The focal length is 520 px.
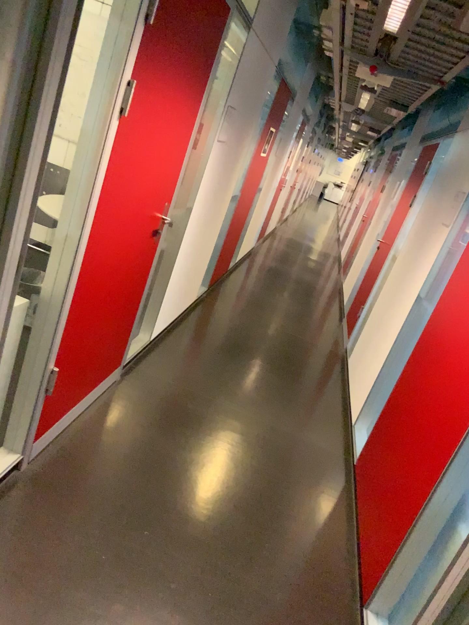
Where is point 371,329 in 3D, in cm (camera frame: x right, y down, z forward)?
(108, 19, 406)

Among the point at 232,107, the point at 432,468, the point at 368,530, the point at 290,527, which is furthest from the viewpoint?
the point at 232,107

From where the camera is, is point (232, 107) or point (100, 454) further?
point (232, 107)

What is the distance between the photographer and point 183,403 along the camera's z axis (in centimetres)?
316

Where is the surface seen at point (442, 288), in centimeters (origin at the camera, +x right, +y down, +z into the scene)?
(105, -9, 261)

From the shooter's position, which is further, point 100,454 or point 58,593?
point 100,454

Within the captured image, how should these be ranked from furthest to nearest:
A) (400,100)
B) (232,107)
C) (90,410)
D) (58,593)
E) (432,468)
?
(400,100)
(232,107)
(90,410)
(432,468)
(58,593)

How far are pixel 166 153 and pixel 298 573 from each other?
76.8 inches

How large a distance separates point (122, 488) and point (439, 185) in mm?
3151

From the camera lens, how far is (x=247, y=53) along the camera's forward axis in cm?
317

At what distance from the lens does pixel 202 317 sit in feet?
15.2

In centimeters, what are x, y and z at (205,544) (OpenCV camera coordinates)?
(-12, 99, 215)

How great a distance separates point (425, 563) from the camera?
1830 millimetres

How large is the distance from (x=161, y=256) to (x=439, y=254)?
1647 mm

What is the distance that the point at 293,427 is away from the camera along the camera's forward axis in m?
3.35

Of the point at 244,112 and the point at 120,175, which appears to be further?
the point at 244,112

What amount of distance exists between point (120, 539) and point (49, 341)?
2.67ft

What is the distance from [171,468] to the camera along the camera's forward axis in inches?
99.6

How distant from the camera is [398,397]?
2.60 meters

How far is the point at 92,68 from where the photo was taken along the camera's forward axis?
169cm

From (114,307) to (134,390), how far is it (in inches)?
25.6

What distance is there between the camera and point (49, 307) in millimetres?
1938

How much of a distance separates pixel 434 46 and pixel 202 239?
2.14 m
